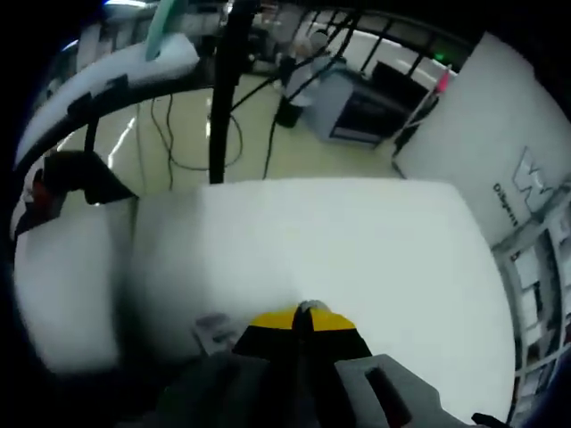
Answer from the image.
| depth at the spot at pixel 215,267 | 0.5 ft |
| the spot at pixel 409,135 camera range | 6.1 ft |
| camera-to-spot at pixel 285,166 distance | 4.9 ft |
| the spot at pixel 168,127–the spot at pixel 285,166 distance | 4.0 ft |
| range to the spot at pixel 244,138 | 5.0 ft |
